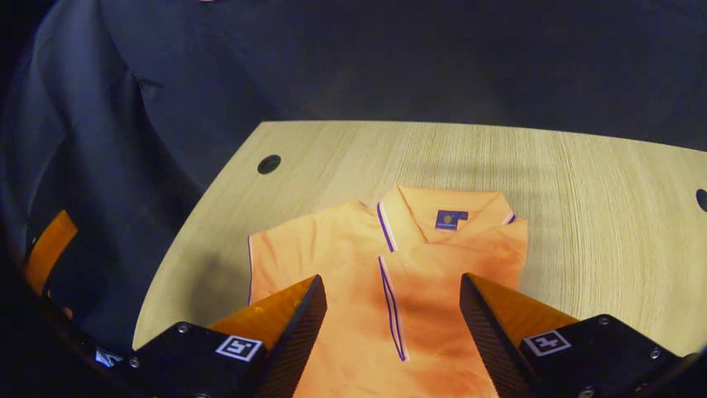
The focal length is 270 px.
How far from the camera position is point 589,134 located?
30.8 centimetres

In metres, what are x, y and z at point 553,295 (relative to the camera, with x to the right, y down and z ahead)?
(0.218, 0.134, 0.217)

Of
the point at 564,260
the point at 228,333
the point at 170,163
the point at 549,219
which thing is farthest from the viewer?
the point at 170,163

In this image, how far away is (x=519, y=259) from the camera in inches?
10.12

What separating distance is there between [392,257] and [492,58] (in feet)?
1.072

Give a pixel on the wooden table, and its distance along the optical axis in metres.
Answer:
(598,197), 0.255 metres

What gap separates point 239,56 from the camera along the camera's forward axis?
1.424 ft

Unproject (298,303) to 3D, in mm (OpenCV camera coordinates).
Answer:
(-29, 60, 124)

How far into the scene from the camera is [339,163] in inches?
18.22

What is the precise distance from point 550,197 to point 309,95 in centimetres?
48.1

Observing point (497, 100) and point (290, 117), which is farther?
point (290, 117)

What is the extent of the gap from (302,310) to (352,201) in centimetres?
28.4

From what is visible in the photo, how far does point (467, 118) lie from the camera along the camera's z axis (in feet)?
1.337

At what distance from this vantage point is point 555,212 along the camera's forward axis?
276mm

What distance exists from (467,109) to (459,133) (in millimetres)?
54

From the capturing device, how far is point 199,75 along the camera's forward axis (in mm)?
471

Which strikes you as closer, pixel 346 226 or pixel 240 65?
pixel 346 226

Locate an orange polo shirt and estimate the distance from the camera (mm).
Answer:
(392,329), 254 mm

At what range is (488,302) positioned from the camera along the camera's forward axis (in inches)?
4.21
